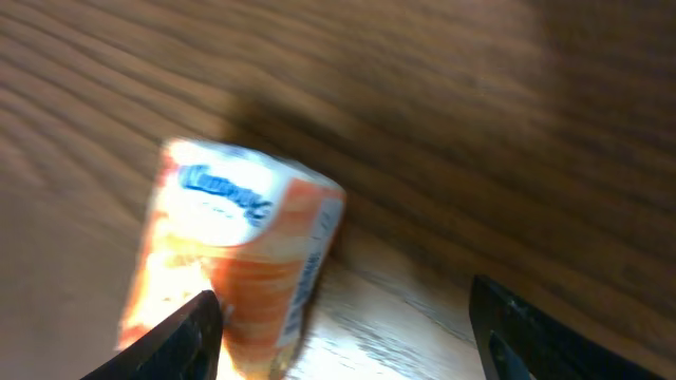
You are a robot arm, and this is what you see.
**The orange packet at x=245, y=210 is the target. How far do I shift sideways and vertically to align?
A: right 2 centimetres, then up 3 centimetres
B: left 2 centimetres, then up 3 centimetres
C: left 2 centimetres, then down 3 centimetres
D: right 2 centimetres, then down 3 centimetres**
B

**How far does the hand need to go straight ahead to be even with the orange packet at x=245, y=210?
A: 2 centimetres
B: 1 centimetre**
B

